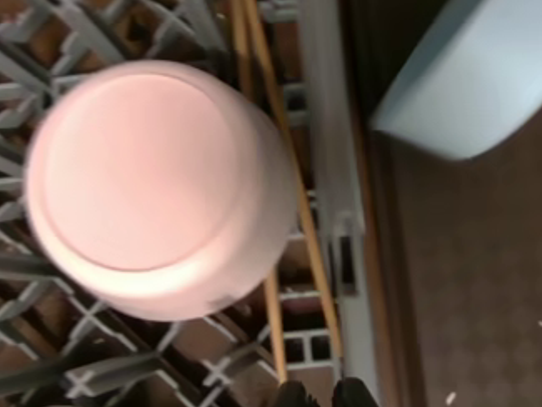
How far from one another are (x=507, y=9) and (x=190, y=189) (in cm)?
14.1

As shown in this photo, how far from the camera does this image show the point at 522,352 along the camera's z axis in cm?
27.4

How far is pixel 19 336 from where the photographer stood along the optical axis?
0.975ft

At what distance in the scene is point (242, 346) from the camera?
0.285 m

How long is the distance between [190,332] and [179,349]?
0.011 meters

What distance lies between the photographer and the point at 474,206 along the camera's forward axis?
0.951 ft

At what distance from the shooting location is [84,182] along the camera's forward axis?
21.7 centimetres

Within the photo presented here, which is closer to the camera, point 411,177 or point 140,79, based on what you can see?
point 140,79

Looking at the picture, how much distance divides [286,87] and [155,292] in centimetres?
14.4

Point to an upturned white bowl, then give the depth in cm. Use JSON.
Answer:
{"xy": [159, 182], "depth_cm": 20.9}

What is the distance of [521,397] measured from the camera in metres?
0.270

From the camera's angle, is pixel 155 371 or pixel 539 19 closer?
pixel 539 19

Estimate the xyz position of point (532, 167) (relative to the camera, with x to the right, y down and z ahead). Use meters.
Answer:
(0.145, -0.020, 0.289)

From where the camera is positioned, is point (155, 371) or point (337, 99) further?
point (155, 371)

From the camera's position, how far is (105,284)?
0.211m

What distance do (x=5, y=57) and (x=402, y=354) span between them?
0.249m

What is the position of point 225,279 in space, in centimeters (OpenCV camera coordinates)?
(-1.7, 3.0, 21.5)

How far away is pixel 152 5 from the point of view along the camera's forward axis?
0.318 meters
